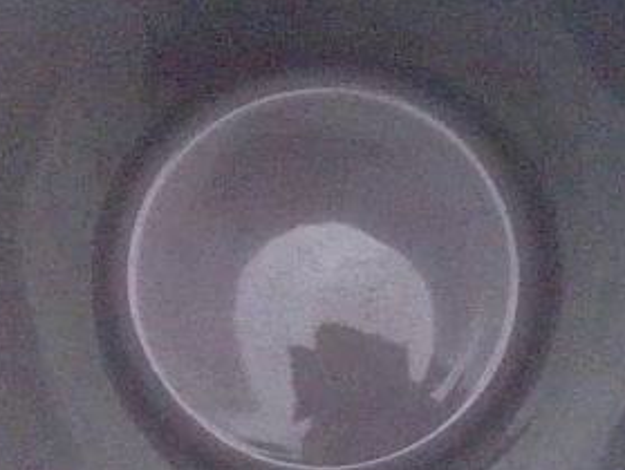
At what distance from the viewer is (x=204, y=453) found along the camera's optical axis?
129mm

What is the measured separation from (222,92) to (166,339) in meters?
0.038

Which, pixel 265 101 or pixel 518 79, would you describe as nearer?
pixel 518 79

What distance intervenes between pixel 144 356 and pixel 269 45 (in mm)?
49

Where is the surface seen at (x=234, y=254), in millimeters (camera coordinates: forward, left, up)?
(136, 12, -3)

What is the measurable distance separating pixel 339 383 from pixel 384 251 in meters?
0.021

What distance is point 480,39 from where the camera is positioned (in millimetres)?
112

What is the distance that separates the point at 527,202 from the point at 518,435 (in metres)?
0.034

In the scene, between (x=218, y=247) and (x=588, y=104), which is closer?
(x=588, y=104)

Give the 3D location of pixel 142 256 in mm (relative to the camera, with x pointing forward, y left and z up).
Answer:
(135, 26, -3)

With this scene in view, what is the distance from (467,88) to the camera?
0.124 metres

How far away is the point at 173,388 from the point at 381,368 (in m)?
0.032

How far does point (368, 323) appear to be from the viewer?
13.5 centimetres

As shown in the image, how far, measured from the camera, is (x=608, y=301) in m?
0.098

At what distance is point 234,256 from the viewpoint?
0.447 feet

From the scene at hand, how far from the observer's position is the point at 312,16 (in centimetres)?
12.2

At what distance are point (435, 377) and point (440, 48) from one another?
0.156 ft

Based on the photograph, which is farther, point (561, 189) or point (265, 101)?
point (265, 101)

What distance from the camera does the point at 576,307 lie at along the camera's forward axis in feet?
0.358

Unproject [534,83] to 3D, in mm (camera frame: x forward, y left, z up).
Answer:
(109, -26, 18)

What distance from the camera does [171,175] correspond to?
137 millimetres
